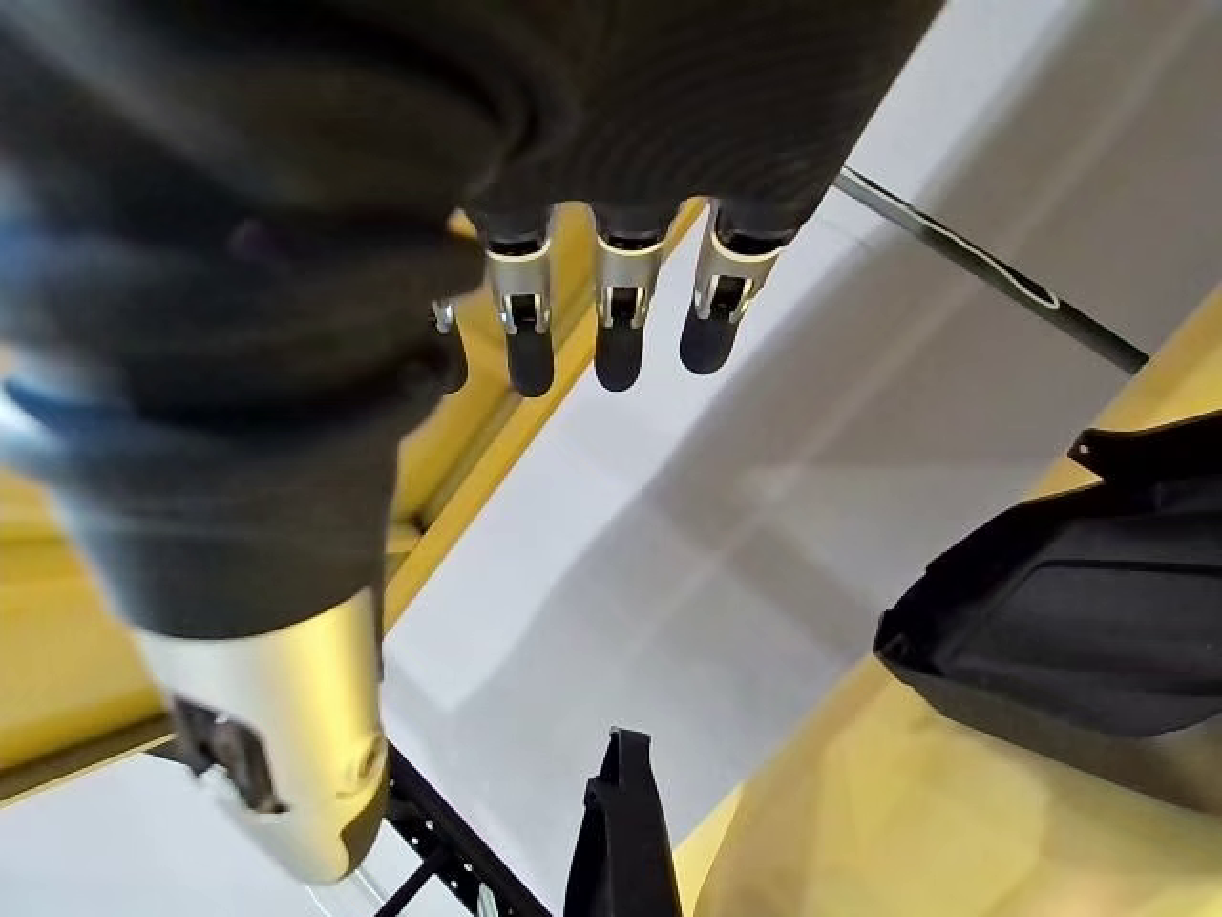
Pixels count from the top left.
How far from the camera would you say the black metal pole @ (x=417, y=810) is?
609 millimetres
